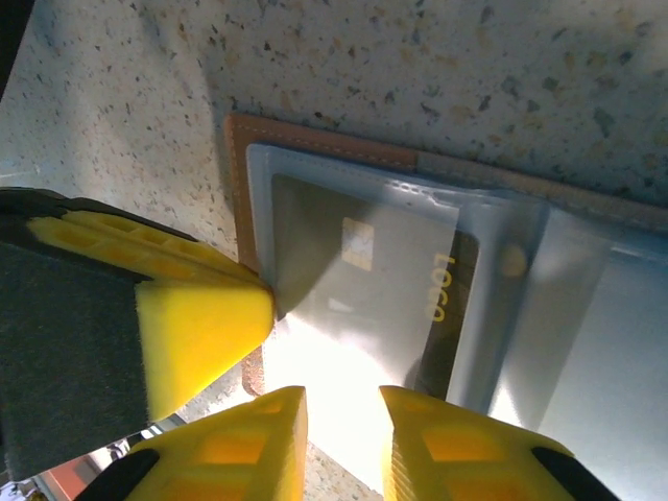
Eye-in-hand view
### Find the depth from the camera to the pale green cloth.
pale green cloth not visible

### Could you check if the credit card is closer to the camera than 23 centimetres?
yes

